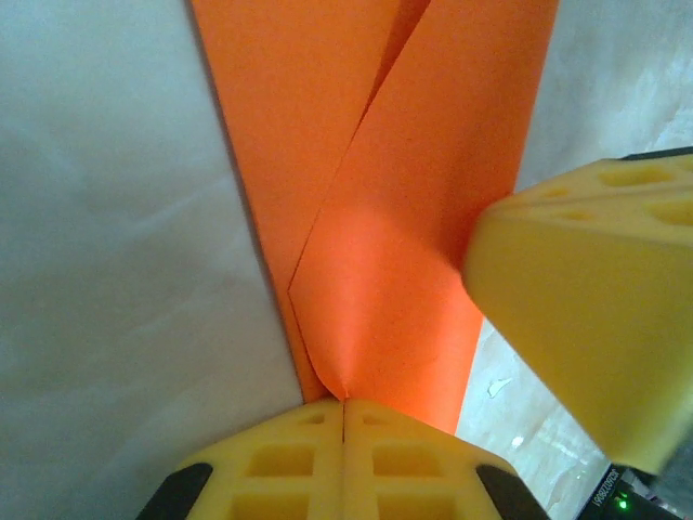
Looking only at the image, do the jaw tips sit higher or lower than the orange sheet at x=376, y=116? Lower.
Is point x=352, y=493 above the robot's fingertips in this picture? No.
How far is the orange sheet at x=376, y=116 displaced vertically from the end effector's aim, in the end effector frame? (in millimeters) Up: 62 millimetres.
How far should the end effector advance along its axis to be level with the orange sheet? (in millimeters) 9 millimetres.
